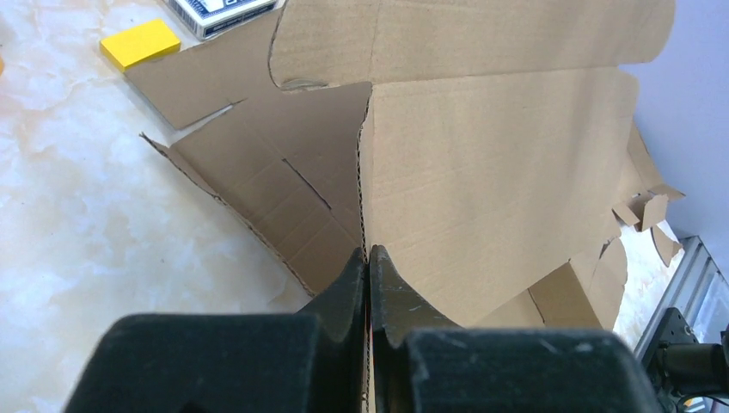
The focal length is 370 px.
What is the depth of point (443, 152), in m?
0.190
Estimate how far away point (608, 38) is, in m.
0.251
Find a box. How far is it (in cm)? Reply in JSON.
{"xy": [444, 158], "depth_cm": 19.2}
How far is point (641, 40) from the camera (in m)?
0.280
